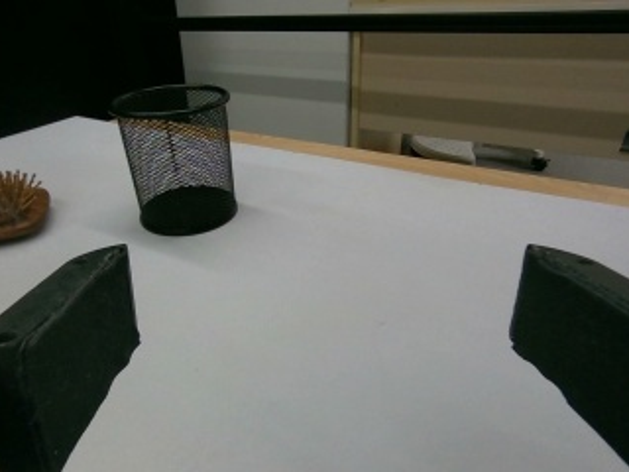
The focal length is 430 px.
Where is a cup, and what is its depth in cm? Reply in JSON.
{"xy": [170, 117], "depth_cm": 28.9}
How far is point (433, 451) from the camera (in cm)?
17.4
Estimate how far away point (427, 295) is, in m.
0.259
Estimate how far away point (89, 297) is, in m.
0.075
